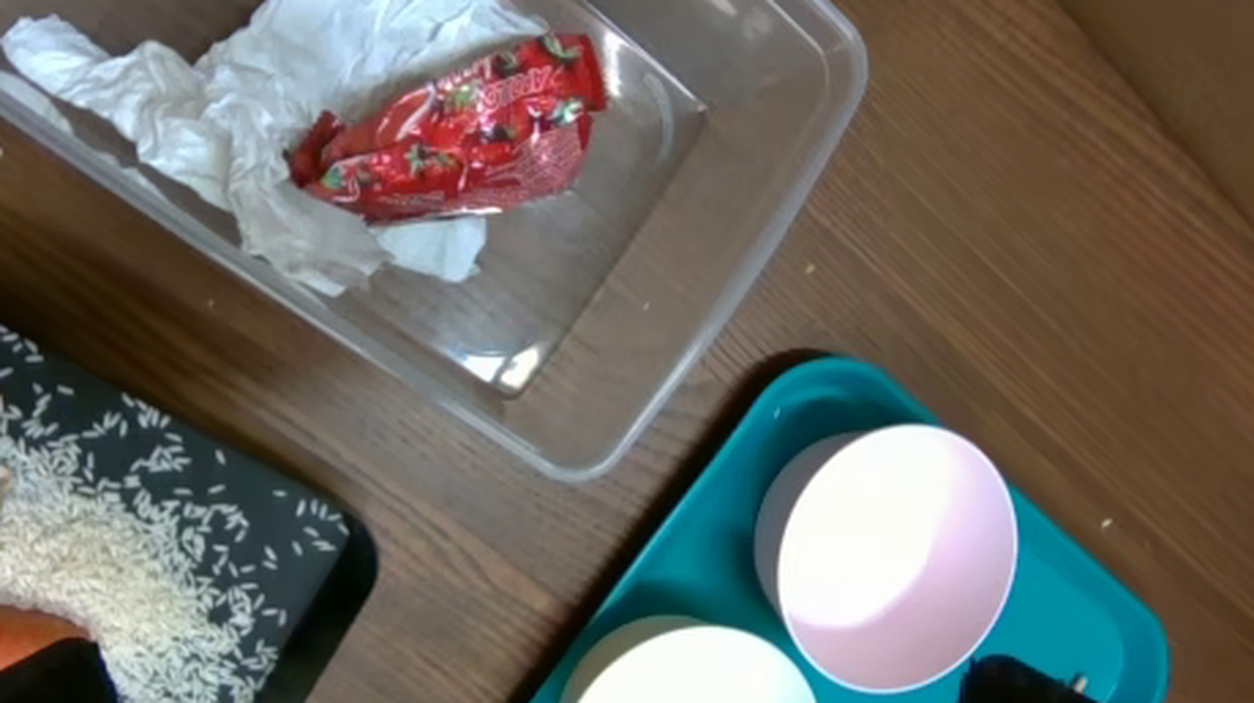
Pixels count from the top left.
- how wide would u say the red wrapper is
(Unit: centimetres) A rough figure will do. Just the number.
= 5
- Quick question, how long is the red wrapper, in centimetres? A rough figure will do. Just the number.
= 11
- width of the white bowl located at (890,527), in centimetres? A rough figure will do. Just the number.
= 12
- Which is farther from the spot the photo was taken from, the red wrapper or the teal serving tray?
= teal serving tray
